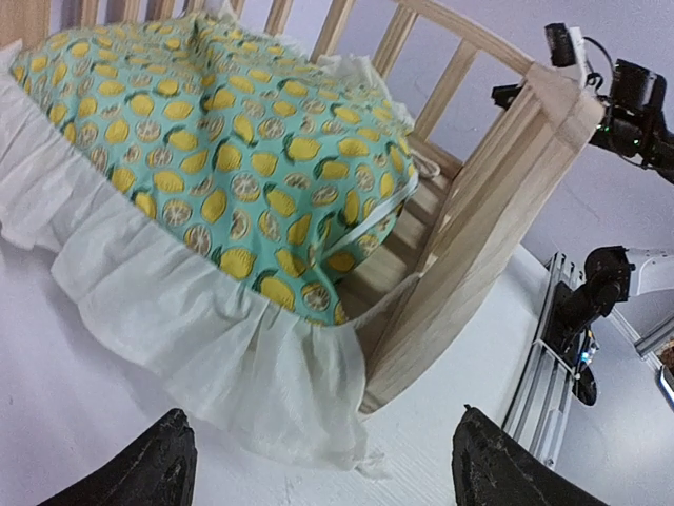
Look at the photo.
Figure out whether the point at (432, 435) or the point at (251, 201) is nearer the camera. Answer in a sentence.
The point at (251, 201) is nearer the lens.
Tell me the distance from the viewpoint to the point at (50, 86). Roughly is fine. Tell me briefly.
Around 208 millimetres.
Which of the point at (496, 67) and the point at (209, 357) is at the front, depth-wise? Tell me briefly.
Going with the point at (209, 357).
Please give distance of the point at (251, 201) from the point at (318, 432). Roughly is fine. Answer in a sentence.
It's about 143 millimetres.
